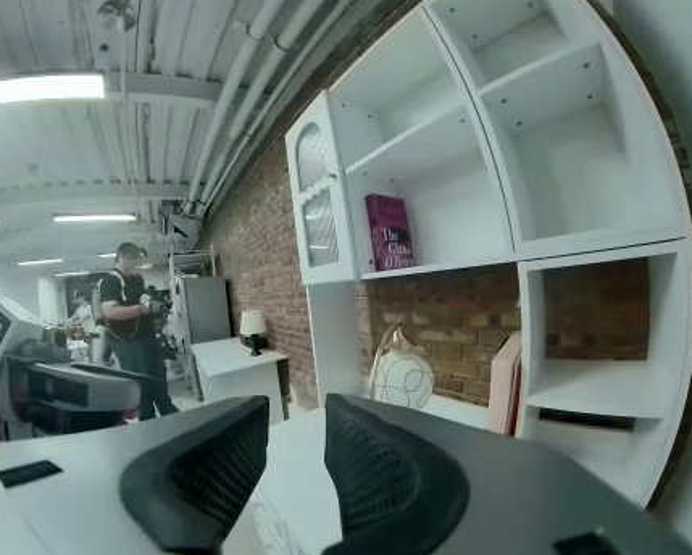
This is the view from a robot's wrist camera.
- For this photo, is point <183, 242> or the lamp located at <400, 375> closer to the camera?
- That would be the lamp located at <400, 375>.
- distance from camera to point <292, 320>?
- Somewhere near 165.8 centimetres.
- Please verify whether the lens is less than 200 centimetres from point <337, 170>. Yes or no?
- Yes.
